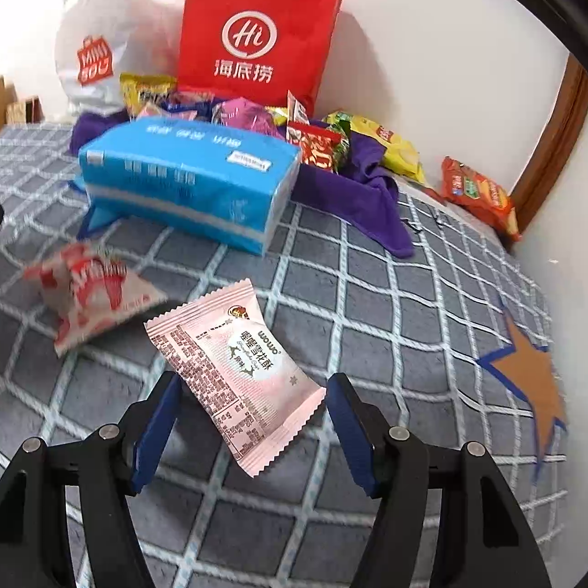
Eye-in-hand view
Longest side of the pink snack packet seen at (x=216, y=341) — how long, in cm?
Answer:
about 7.9 cm
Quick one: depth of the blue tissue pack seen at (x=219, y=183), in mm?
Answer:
about 151 mm
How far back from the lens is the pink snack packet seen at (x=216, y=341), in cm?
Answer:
about 12.8 cm
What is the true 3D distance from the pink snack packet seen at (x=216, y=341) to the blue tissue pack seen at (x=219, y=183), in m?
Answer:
about 0.090 m
